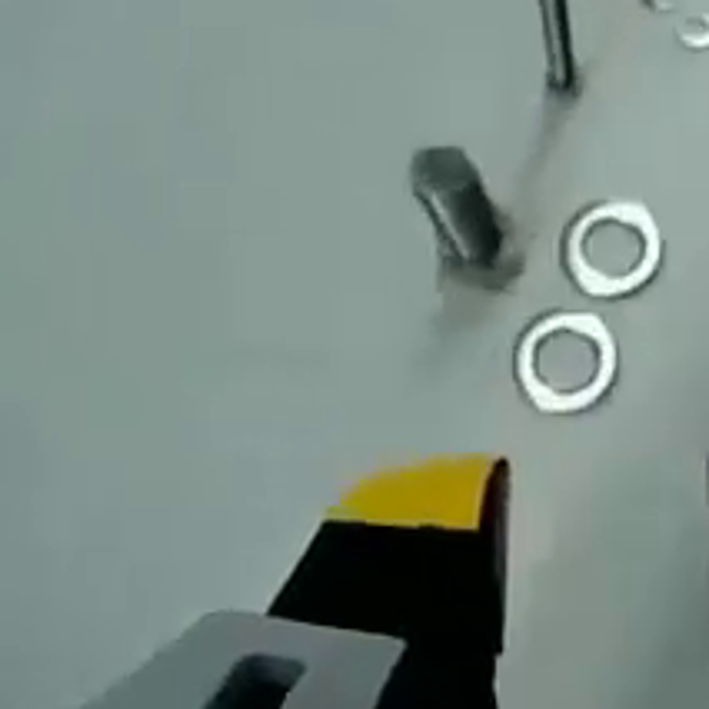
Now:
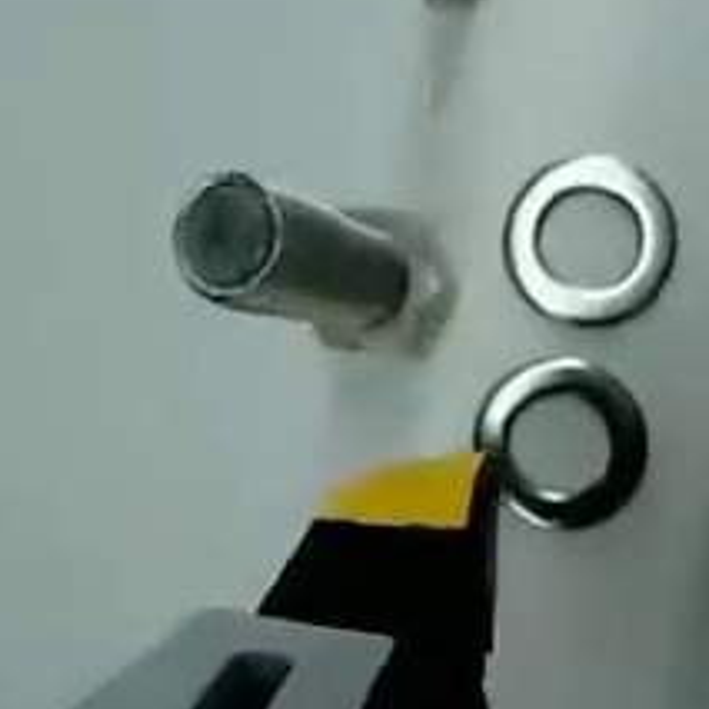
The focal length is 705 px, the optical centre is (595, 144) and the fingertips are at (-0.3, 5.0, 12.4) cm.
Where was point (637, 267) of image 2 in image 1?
[638, 270]
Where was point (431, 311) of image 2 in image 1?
[508, 266]
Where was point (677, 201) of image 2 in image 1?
[671, 239]
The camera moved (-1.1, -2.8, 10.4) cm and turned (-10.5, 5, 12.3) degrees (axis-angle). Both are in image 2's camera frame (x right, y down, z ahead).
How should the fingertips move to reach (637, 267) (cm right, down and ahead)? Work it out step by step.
Match in image 1: (638, 270)
Lens distortion: small
Corrected for the turn = (638, 270) rotated by (10.5, -5, -12.3) degrees = (588, 135)
Disparity in y = 135 - 267 = -132 px
Pixels from centre = 135 - 144 = -9 px
Depth = (focal length × move down - pixels from centre × move ahead) / disparity = (705 × (-2.8) - (-9) × 10.4) / (-132) = (-1974 - (-93.6)) / (-132) = -1880.4 / (-132) = 14.2 cm
Right of the camera = (x - centre x) × depth / focal length = (637 - 595) × 14.2 / 705 = 0.8 cm
Down from the camera = (y - centre y) × depth / focal length = (267 - 144) × 14.2 / 705 = 2.5 cm
From the fingertips = (right, down, depth) - fingertips = (0.8, 2.5, 14.2) - (-0.3, 5.0, 12.4) = (1.1, -2.5, 1.8) cm
Would closing now pinch that exact spot? no
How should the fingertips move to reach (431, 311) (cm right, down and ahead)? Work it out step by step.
Match in image 1: (508, 266)
Lens distortion: small
Corrected for the turn = (508, 266) rotated by (10.5, -5, -12.3) degrees = (461, 159)
Disparity in y = 159 - 311 = -152 px
Pixels from centre = 159 - 144 = 15 px
Depth = (focal length × move down - pixels from centre × move ahead) / disparity = (705 × (-2.8) - 15 × 10.4) / (-152) = (-1974 - 156) / (-152) = -2130 / (-152) = 14.0 cm
Right of the camera ≈ -3.4 cm
Down from the camera ≈ 3.4 cm
From the fingertips = (right, down, depth) - fingertips = (-3.4, 3.4, 14.0) - (-0.3, 5.0, 12.4) = (-3.1, -1.6, 1.6) cm
Would closing now pinch that exact spot? no
